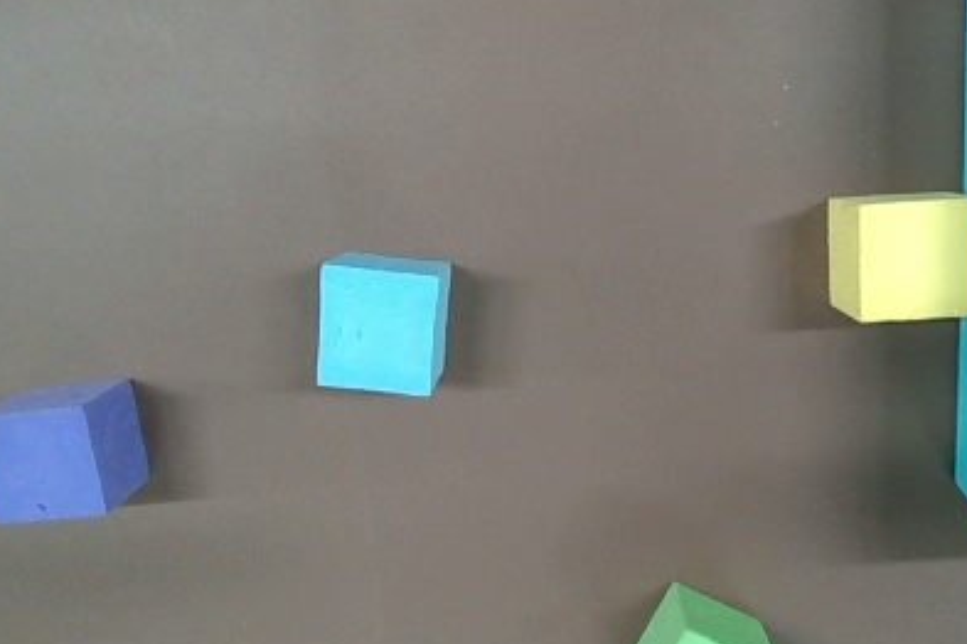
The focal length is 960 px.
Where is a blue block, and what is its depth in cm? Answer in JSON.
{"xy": [60, 451], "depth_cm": 49.2}
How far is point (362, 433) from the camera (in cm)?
55.2
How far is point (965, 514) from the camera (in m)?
0.563
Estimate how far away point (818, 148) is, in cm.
51.9
